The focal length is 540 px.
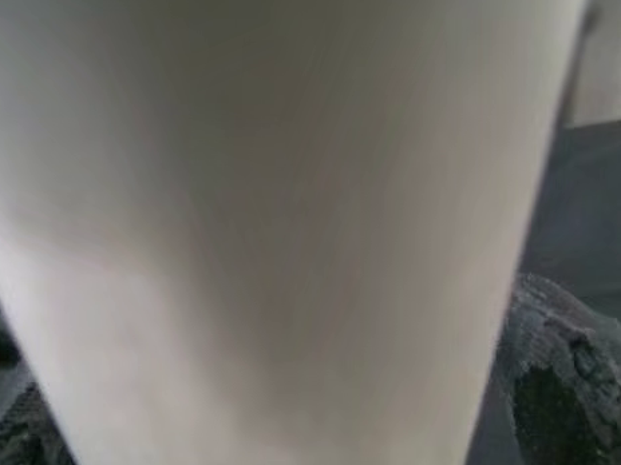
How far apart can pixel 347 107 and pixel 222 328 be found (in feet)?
0.069

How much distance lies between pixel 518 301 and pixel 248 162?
0.178 ft

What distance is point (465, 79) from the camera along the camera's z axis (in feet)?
0.137

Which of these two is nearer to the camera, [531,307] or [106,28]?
[106,28]

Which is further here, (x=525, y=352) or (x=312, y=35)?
(x=525, y=352)

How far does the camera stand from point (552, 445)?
7.3cm

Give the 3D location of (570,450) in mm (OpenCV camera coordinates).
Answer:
(33, 28, 70)

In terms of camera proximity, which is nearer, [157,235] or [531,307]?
[157,235]

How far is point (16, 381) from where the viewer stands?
0.211 feet

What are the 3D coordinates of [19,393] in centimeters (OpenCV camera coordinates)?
(-3.5, 2.0, 6.2)

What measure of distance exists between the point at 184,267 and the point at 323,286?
0.038 feet

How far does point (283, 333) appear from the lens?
46mm

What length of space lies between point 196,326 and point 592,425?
2.02 inches

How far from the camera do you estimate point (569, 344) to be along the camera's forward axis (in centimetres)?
6.9

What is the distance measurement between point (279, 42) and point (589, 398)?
58 millimetres

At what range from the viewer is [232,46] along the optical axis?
0.036 meters

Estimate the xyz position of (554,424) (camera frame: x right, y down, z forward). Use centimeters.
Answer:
(3.2, 2.6, 7.3)

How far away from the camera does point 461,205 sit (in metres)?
0.047

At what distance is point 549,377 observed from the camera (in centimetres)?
7.4

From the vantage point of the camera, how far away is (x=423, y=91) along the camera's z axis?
1.58 inches

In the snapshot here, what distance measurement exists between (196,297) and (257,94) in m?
0.018
